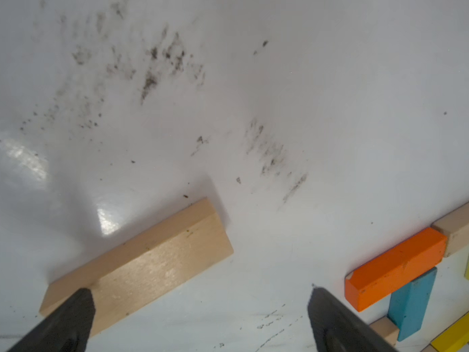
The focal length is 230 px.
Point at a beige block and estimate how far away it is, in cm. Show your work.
Position in the image: (168, 254)
Edges: (119, 245), (150, 301)
Apparent size = sqrt((150 - 119)**2 + (301 - 245)**2) = 64 px
Physical size ~ 3.1 cm
Distance = focal length * physical size / apparent size = 230 * 3.1 / 64 = 11.1 cm
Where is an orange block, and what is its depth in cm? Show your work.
Position in the image: (399, 265)
Edges: (345, 298), (446, 237)
Apparent size = sqrt((446 - 345)**2 + (298 - 237)**2) = 118 px
Physical size ~ 9.2 cm
Distance = focal length * physical size / apparent size = 230 * 9.2 / 118 = 17.9 cm
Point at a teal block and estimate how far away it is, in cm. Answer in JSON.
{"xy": [408, 301], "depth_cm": 20.4}
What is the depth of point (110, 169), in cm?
9.9
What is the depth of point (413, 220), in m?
0.184
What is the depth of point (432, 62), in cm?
13.0
